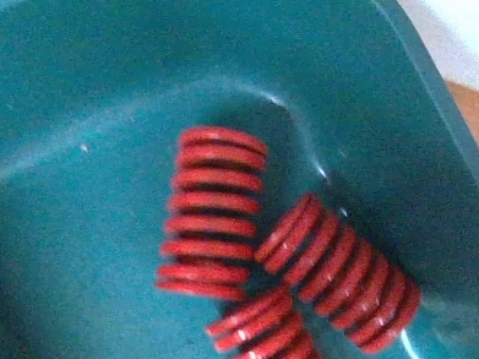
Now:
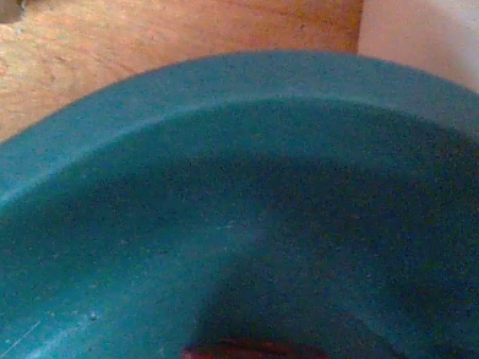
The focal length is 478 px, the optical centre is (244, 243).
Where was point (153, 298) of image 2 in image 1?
[171, 110]
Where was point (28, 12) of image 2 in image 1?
out of view
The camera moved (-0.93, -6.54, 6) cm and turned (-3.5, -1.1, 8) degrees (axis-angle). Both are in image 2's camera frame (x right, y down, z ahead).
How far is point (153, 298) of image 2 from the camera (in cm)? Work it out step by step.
Match in image 1: (171, 110)
Lens distortion: small
Corrected for the turn = (171, 110) rotated by (3.5, 1.1, -8) degrees = (159, 90)
Parallax in y = 90 - 298 = -208 px
Pixels from centre = 90 - 243 = -153 px
Depth = (focal length × move down - pixels from centre × move ahead) / parallax = (478 × (-6.54) - (-153) × 6) / (-208) = (-3126.12 - (-918)) / (-208) = -2208.12 / (-208) = 10.6 cm
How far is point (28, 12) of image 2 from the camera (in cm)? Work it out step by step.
Match in image 1: out of view, so can't triangulate
Depth by eye ≈ 10.9 cm
